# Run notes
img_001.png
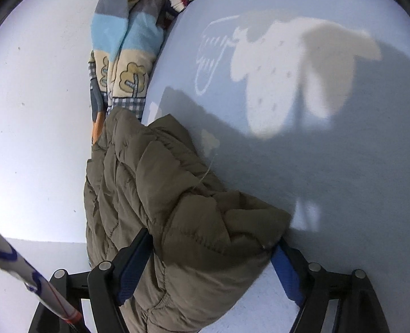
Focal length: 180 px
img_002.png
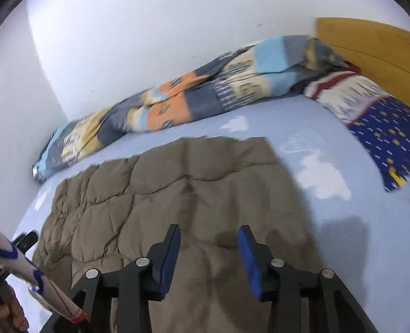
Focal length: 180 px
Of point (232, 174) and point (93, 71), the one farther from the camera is point (93, 71).
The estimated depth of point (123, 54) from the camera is 0.828 metres.
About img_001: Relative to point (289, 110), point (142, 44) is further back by 0.257 metres.
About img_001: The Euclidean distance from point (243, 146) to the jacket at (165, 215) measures 0.067 metres.
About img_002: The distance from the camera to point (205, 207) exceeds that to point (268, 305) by 0.084 metres.
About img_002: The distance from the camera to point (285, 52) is 0.483 metres.
